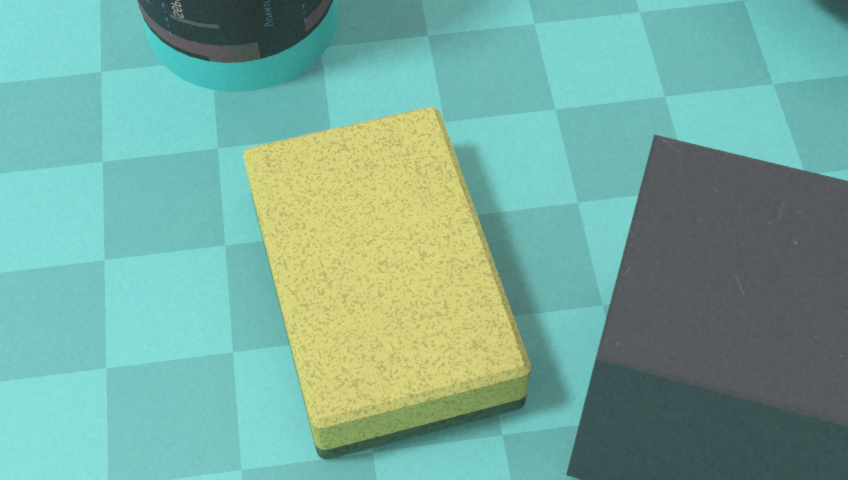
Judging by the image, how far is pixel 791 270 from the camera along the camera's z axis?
0.996 ft

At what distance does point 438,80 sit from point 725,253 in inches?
5.81

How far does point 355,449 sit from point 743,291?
11.7cm

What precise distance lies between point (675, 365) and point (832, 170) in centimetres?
14.5

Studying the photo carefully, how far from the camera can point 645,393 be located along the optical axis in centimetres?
30.0

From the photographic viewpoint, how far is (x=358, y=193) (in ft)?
1.224

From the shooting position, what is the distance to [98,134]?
1.360 feet

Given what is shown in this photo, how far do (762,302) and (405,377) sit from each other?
0.096m

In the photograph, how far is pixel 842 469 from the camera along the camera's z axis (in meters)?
0.302

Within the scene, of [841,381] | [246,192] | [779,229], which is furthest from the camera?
[246,192]

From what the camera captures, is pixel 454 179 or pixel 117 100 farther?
pixel 117 100

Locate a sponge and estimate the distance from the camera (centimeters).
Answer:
[385, 282], 35.8 centimeters

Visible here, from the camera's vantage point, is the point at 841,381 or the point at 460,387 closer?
the point at 841,381

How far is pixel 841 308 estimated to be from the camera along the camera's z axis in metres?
0.298

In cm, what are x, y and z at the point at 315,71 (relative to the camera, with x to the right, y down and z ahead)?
(-3.6, -5.5, 42.8)

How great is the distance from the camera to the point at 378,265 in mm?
361

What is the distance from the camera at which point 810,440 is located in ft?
0.967

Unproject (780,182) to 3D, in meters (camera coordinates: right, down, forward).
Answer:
(0.087, -0.014, 0.316)
